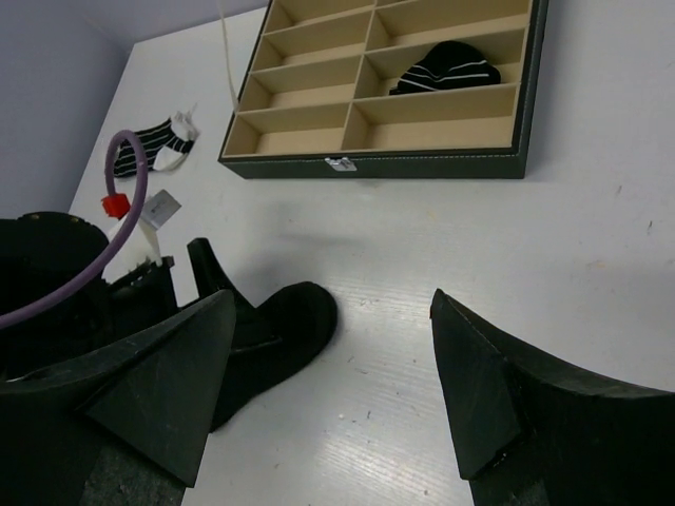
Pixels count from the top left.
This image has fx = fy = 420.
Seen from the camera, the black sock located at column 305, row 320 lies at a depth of 0.406 metres.
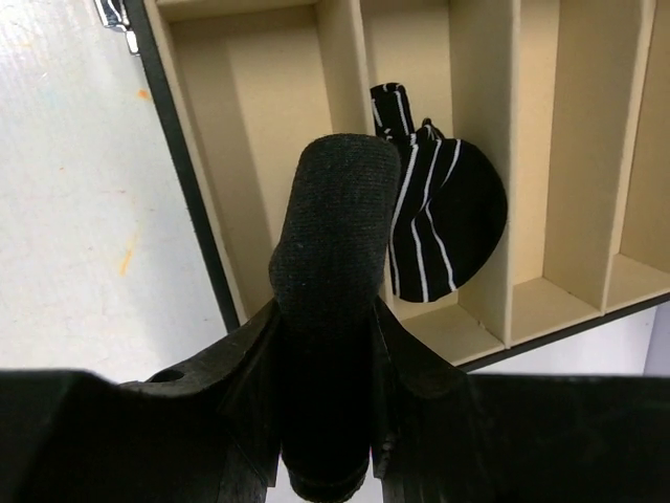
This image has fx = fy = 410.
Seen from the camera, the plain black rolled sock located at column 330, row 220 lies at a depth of 0.110 metres.
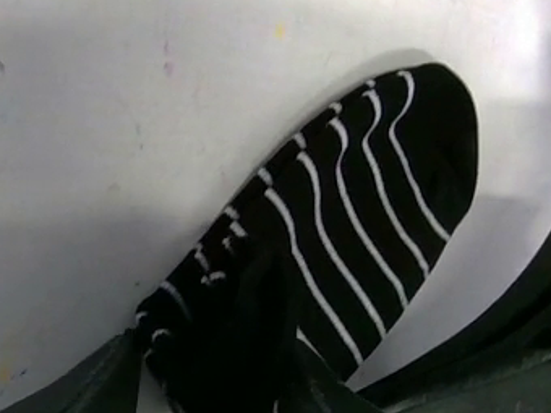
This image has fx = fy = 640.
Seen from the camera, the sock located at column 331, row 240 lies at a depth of 0.172 metres.
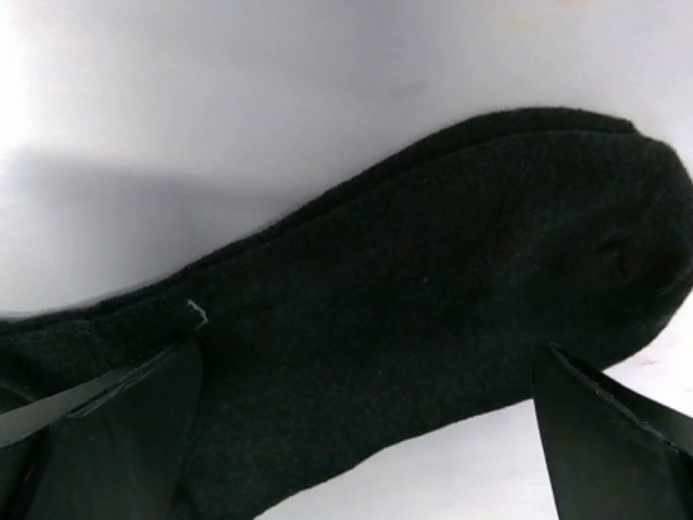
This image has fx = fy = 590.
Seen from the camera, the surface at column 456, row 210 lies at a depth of 0.144 metres.
